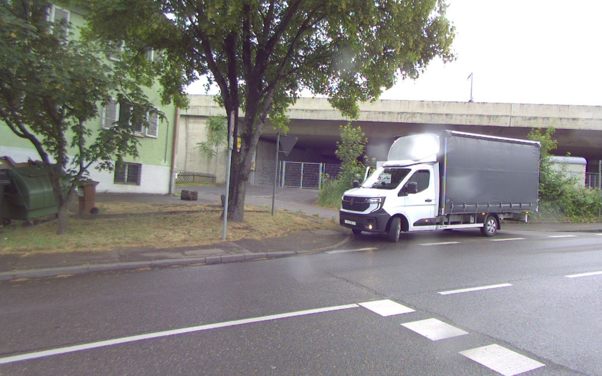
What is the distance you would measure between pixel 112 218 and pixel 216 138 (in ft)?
67.9

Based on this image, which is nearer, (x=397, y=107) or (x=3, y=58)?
(x=3, y=58)

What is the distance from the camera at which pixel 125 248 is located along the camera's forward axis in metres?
7.95

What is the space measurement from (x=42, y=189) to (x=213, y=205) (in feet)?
18.5

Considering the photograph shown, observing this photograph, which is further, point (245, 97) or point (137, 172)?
point (137, 172)

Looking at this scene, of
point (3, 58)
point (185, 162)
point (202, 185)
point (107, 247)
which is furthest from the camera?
point (185, 162)

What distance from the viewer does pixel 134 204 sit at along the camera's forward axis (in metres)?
12.6

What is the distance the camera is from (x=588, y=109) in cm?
2718

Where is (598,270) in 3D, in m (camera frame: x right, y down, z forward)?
(5.57, 1.49, 6.85)

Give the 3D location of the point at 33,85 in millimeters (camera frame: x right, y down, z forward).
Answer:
(-5614, -2078, 7989)

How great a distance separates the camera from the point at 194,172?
32.7 m

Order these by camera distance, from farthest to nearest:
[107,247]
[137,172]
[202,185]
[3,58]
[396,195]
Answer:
[202,185] → [137,172] → [396,195] → [107,247] → [3,58]

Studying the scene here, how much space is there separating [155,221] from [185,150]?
76.5ft

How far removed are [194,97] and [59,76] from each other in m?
27.1

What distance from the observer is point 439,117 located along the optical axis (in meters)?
29.0

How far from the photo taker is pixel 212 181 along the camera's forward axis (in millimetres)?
30531

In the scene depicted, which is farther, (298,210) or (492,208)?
(298,210)

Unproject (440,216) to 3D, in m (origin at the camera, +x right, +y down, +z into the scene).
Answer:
(4.53, 0.90, 12.04)

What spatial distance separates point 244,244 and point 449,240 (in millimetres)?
5669

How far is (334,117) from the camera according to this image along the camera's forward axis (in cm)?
3056

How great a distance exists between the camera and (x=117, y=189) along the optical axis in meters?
16.5

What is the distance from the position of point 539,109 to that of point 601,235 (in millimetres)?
18874

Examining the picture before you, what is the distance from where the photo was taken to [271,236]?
10006 mm
